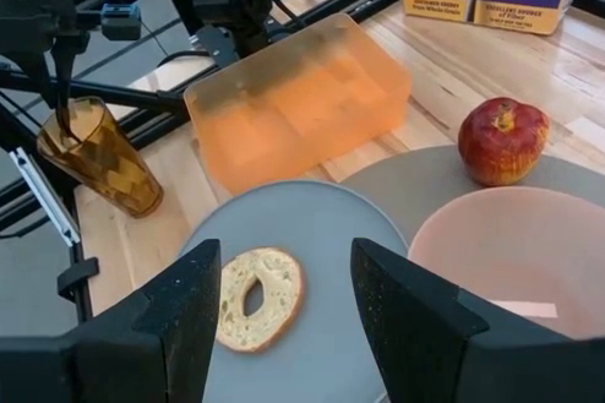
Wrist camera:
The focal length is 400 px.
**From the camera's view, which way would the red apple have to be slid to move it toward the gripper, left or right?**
left

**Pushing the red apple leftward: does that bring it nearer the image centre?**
yes

